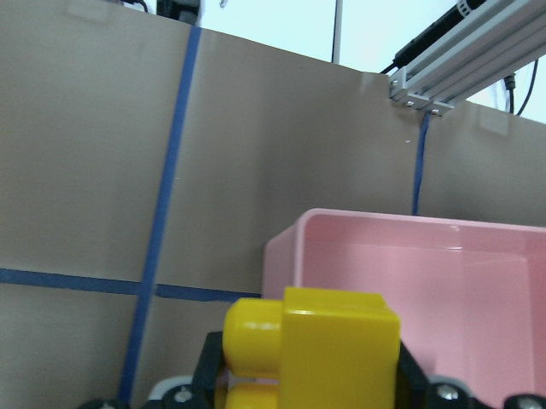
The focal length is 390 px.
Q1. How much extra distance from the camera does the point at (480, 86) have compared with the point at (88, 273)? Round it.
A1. about 3 in

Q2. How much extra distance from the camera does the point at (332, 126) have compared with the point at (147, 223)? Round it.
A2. about 3 in

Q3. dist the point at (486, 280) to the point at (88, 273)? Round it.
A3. about 15 in

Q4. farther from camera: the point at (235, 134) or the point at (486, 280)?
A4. the point at (486, 280)

